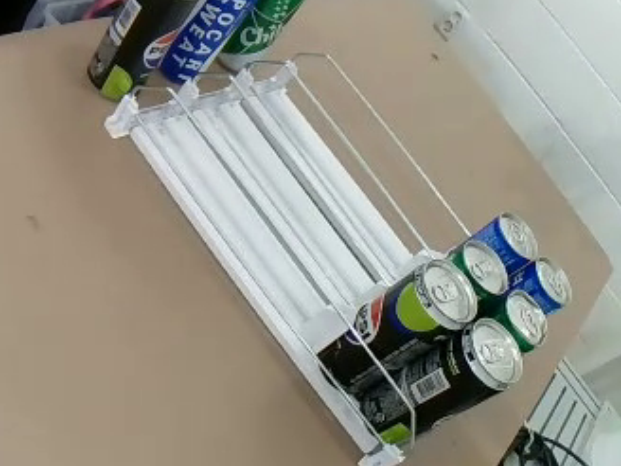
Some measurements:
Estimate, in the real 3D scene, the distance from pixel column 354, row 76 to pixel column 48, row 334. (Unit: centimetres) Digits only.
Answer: 55.1
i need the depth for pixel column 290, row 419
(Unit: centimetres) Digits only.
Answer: 52.8
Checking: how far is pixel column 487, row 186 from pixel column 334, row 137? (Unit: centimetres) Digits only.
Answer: 26.4
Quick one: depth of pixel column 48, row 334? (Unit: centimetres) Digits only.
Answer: 45.0
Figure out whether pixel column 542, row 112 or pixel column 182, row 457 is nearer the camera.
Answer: pixel column 182, row 457
